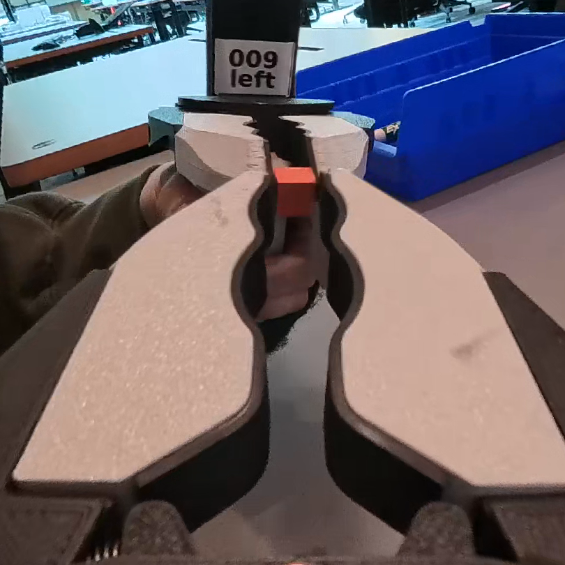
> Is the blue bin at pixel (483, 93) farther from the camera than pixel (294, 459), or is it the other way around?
the blue bin at pixel (483, 93)
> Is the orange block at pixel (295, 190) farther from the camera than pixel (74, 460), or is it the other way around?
the orange block at pixel (295, 190)
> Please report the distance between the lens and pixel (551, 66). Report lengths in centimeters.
approximately 48 centimeters
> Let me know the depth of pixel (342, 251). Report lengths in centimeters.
approximately 10 centimeters
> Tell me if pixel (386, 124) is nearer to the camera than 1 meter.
yep
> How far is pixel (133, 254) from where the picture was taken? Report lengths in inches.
approximately 4 inches
